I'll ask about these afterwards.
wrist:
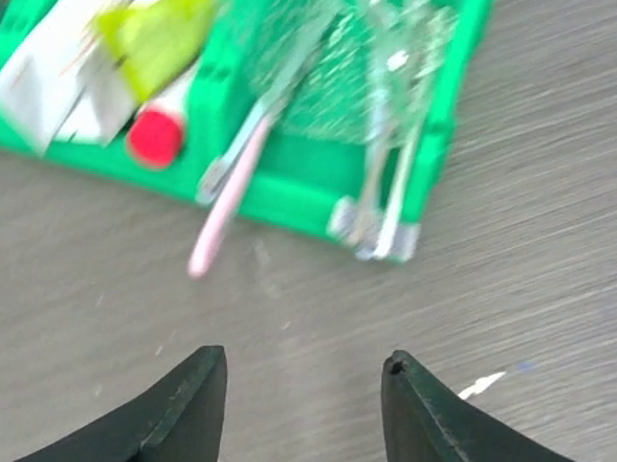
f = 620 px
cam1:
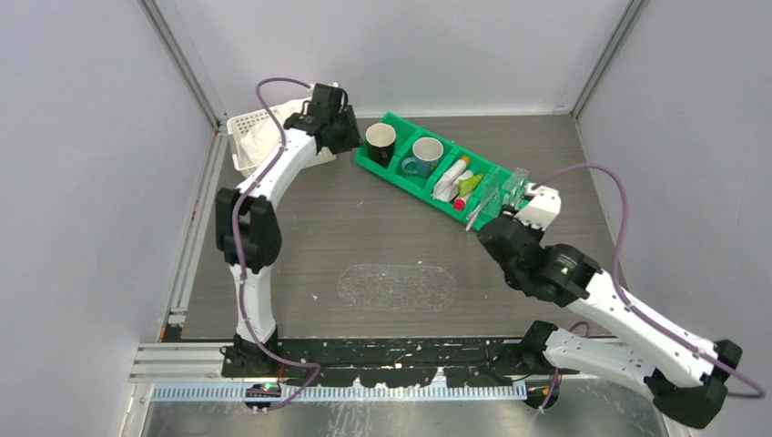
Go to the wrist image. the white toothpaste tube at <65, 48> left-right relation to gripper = Left.
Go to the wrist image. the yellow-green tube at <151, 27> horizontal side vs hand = Left.
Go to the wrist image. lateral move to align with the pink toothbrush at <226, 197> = Left 1.6 in.
